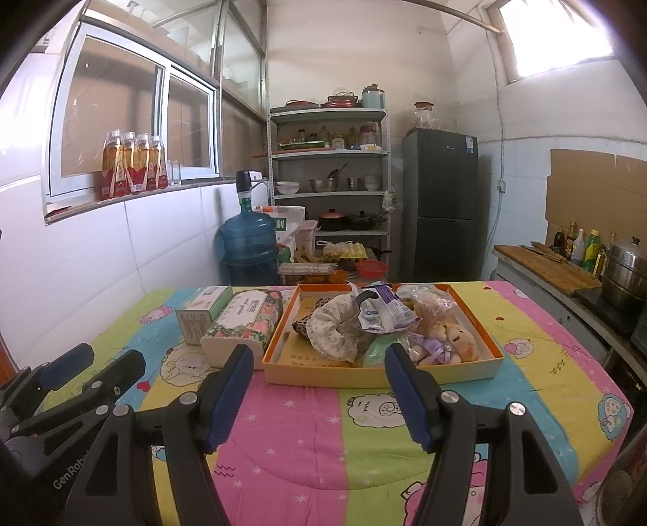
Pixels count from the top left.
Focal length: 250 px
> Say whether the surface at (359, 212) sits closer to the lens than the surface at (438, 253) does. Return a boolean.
False
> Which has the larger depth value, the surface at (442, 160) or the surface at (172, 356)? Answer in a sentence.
That's the surface at (442, 160).
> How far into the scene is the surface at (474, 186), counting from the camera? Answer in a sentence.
It's 1.64 metres away.
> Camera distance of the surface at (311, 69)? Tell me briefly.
1.76 metres from the camera.
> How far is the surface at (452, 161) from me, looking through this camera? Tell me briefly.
Maybe 1.58 metres.
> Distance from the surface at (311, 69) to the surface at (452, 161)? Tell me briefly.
Just about 1.60 metres.
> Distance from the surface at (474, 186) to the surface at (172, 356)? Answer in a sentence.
They're about 2.19 metres apart.
